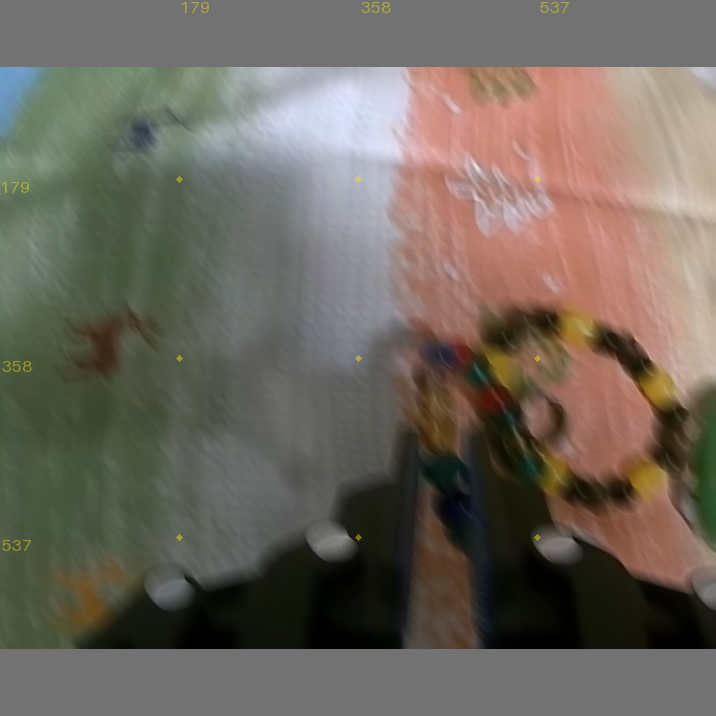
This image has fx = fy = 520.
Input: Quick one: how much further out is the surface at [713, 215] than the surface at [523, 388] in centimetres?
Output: about 3.8 centimeters
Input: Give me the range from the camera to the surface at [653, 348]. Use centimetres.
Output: about 18.4 centimeters
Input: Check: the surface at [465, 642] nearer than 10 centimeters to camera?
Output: nope
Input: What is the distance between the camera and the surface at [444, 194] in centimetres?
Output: about 19.5 centimeters
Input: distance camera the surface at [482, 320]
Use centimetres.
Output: about 18.0 centimeters
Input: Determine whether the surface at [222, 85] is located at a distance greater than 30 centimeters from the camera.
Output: nope
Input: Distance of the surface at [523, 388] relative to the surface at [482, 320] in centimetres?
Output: about 2.8 centimeters
